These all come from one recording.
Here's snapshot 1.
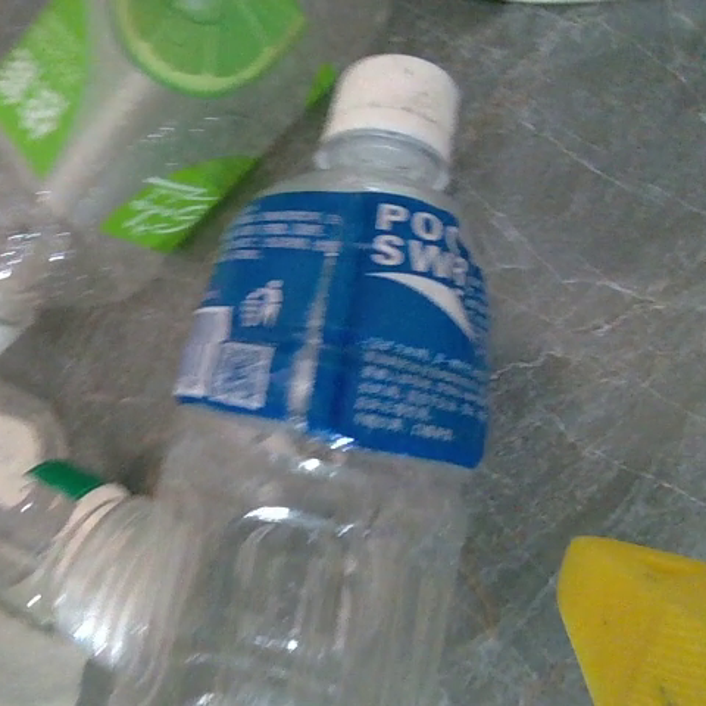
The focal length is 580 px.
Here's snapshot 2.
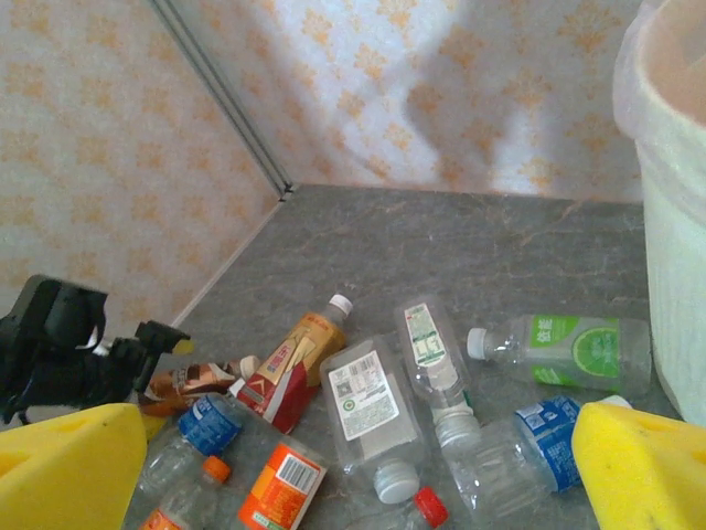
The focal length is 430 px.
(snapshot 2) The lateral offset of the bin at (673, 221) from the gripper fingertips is 16.4 centimeters right.
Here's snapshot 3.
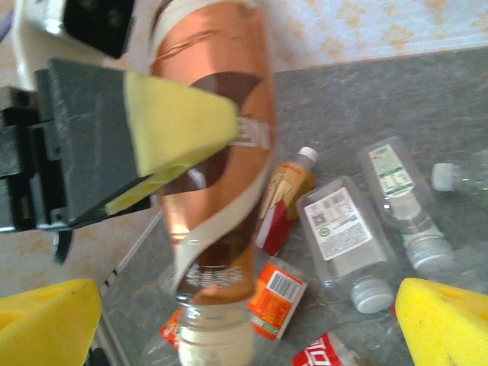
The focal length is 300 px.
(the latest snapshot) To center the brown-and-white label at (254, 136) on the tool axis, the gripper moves 0.3 centimeters right and 3.4 centimeters up.
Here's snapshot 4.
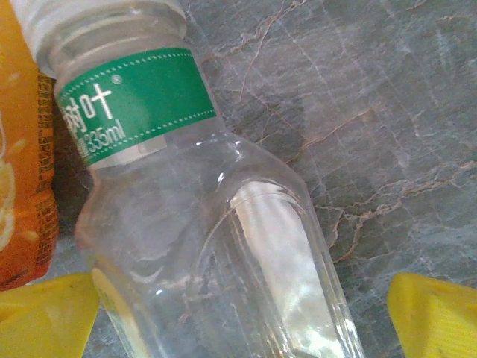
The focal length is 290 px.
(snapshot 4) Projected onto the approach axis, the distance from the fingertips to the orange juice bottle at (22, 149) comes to 2.0 centimeters.
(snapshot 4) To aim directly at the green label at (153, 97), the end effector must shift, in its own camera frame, up.
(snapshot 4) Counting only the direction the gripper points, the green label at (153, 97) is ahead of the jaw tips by 1.5 centimeters.
